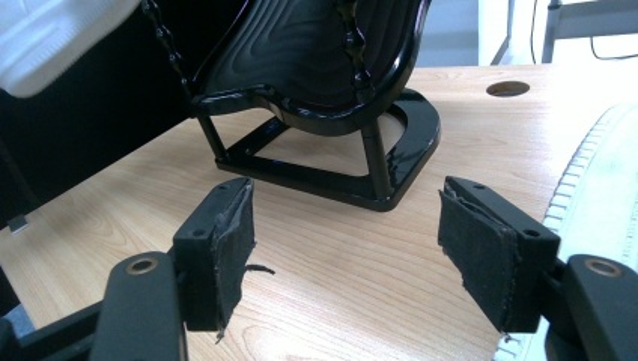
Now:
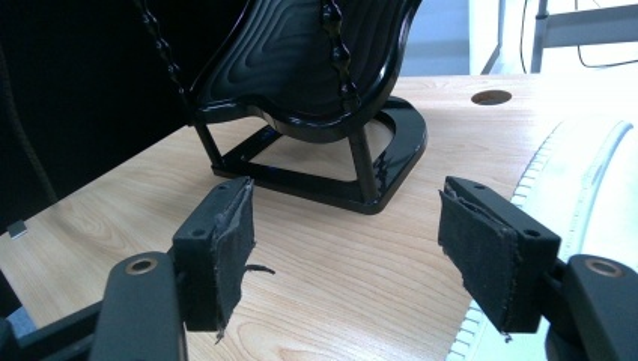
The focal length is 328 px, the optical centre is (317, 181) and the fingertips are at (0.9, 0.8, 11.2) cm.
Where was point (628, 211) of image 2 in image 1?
out of view
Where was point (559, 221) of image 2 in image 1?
[612, 226]
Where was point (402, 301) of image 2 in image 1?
[418, 305]
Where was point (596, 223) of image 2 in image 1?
out of view
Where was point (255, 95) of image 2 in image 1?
[261, 85]
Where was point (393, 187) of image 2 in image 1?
[406, 182]
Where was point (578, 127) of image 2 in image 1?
[626, 117]
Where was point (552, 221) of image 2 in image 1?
[603, 226]
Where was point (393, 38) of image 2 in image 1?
[409, 24]
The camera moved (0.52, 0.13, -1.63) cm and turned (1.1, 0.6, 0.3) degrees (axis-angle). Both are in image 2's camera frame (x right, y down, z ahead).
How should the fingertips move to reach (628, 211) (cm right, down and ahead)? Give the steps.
In image 1: out of view, so can't triangulate
Depth by eye ≈ 13.0 cm
Right of the camera ≈ 12.5 cm
Down from the camera ≈ 1.2 cm
Offset = (right, down, depth) - fingertips = (12.5, 1.2, 13.0) - (0.9, 0.8, 11.2) = (11.6, 0.4, 1.8) cm
Between the fingers? no
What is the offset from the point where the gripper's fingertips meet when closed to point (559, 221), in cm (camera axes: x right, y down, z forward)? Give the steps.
In image 1: (612, 226)
Lens distortion: small
With the camera's turn undone = (612, 226) rotated by (-1.1, -0.6, -0.3) degrees = (607, 230)
Parallax in x = 607 - 559 = 48 px
Pixels from centre = 607 - 317 = 290 px
Depth = (focal length * move right - pixels from centre * move ahead) / parallax = (328 * 0.52 - 290 * (-1.63)) / 48 = (170.56 - (-472.7)) / 48 = 643.26 / 48 = 13.4 cm
Right of the camera = (x - centre x) * depth / focal length = (559 - 317) * 13.4 / 328 = 9.9 cm
Down from the camera = (y - centre y) * depth / focal length = (221 - 181) * 13.4 / 328 = 1.6 cm
Offset = (right, down, depth) - fingertips = (9.9, 1.6, 13.4) - (0.9, 0.8, 11.2) = (9.0, 0.8, 2.2) cm
Between the fingers? no
